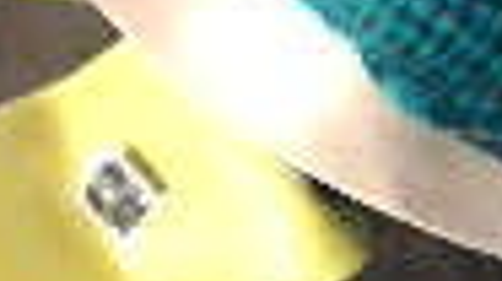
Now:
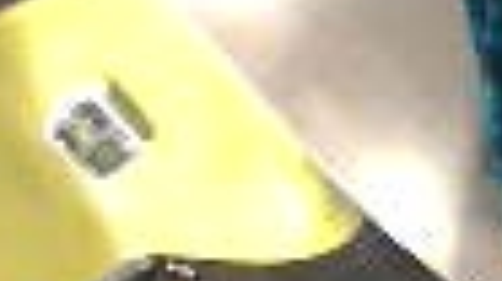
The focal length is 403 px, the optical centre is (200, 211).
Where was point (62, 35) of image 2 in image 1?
[90, 103]
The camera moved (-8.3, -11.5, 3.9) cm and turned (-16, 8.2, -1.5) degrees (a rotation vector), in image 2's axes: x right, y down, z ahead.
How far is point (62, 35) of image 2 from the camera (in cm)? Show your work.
Match in image 1: (90, 103)
Lens distortion: too large to triangulate
Depth by eye ≈ 56.6 cm
